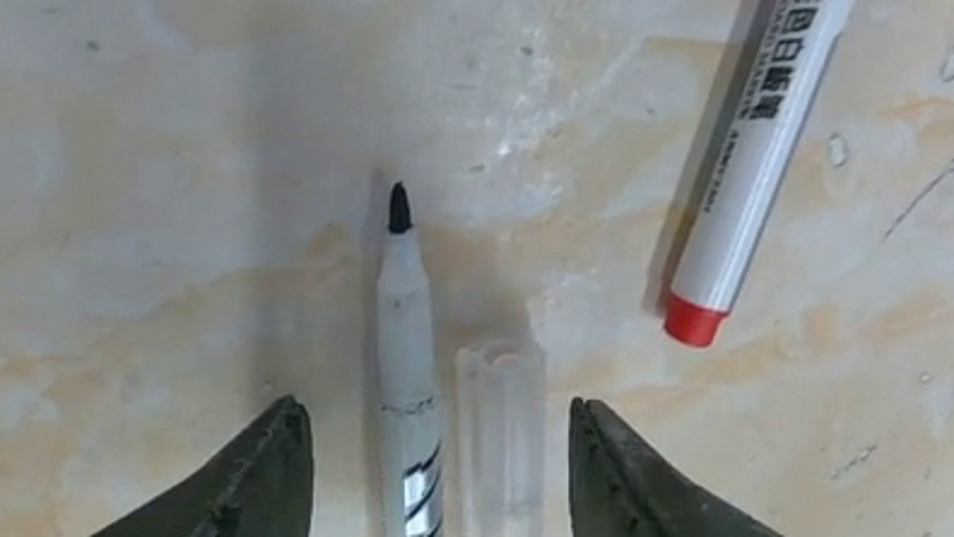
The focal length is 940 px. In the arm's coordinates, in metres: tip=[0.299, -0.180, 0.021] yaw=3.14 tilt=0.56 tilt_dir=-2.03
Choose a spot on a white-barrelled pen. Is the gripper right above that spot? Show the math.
White-barrelled pen: pixel (405, 326)
Going straight down, the gripper lands at: (439, 420)
Offset right in the image ≈ -0.005 m
Offset up in the image ≈ 0.017 m
Image right, in the arm's axes = (cos(yaw), sin(yaw)) = (cos(3.14), sin(3.14)) = (-1.000, 0.002)
Image up, in the arm's axes = (-sin(yaw), cos(yaw)) = (-0.002, -1.000)
Move = offset right × image right + offset up × image up = -0.005 × (-1.000, 0.002) + 0.017 × (-0.002, -1.000) = (0.005, -0.017) m
Goal = tip + move = (0.299, -0.180) + (0.005, -0.017) = (0.304, -0.197) m
Length of the move = √(0.005² + (-0.017)²) = 0.018 m
Lined up (within 0.02 m)? 0.018 < 0.02, so yes
